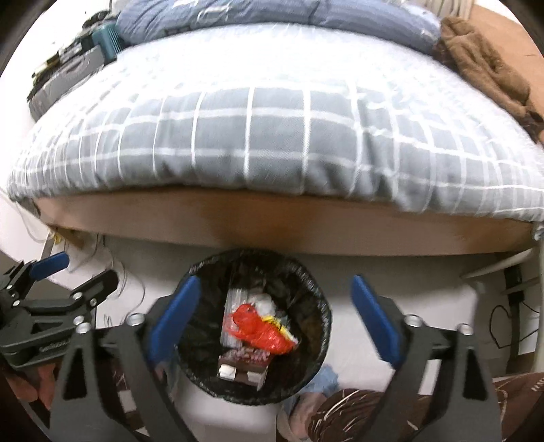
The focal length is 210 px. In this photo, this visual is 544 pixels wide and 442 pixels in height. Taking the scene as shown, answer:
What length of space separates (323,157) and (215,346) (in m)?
0.45

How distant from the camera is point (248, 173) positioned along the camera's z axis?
0.18m

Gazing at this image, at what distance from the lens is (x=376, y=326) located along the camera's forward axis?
0.264 feet

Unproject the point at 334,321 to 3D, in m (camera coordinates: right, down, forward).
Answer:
(0.162, 0.283, 0.531)

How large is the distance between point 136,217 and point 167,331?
30.3cm

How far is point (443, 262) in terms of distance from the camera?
1.942 ft

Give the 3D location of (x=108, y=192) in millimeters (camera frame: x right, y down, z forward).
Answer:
(-254, -44, 239)

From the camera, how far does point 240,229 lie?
0.31 meters

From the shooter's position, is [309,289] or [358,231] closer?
[358,231]

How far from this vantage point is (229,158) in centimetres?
17.1

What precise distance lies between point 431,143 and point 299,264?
0.912 ft

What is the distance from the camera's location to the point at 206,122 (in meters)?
0.16

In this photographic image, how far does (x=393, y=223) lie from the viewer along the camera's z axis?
0.862 feet

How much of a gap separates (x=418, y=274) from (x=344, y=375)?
1.337ft

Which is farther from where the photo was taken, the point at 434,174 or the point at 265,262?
the point at 265,262

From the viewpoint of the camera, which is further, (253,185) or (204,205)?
(204,205)

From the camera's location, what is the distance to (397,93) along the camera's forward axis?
192 millimetres

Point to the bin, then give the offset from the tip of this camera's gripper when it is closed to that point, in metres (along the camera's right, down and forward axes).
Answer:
(201, 272), offset (-0.140, 0.057, 0.231)
